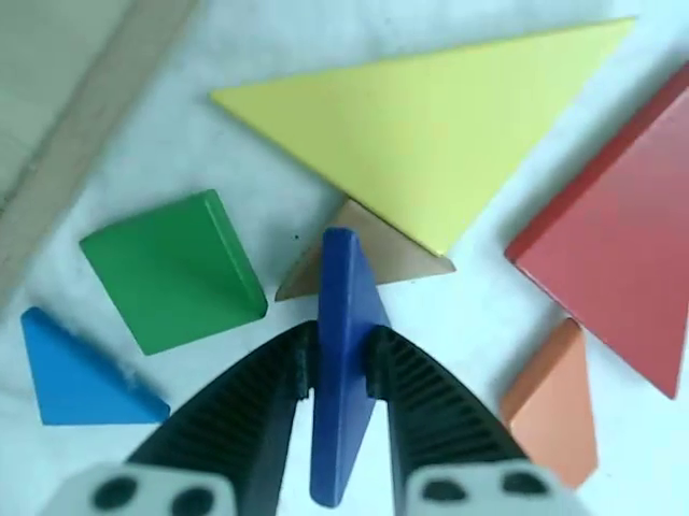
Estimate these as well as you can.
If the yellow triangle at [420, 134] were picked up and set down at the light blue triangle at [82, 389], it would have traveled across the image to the left.
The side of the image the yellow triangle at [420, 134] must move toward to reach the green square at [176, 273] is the left.
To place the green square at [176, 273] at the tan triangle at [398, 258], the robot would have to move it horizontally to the right in the image.
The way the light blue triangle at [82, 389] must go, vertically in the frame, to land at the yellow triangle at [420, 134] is up.
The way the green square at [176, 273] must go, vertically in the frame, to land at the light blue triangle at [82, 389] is down.
